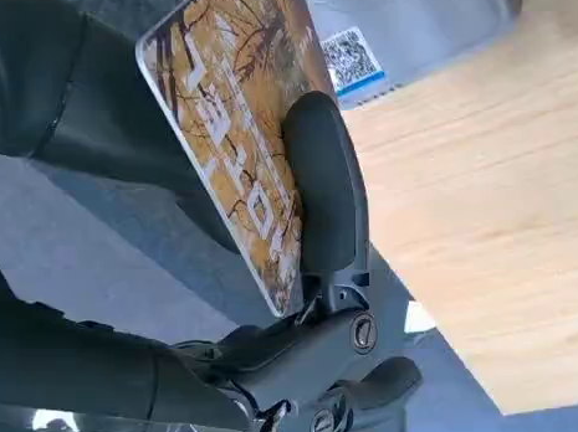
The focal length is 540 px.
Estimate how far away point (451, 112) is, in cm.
26.2
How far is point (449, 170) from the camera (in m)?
0.292
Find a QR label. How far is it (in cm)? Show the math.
Position in the image: (356, 68)
Endpoints: (339, 34), (362, 86)
Span in the image = sqrt((362 - 339)^2 + (86 - 34)^2) = 57 px
Real span: about 2.3 cm
Depth = focal length * real span / span in the image = 540 * 2.3 / 57 = 21.8 cm
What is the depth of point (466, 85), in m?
0.249
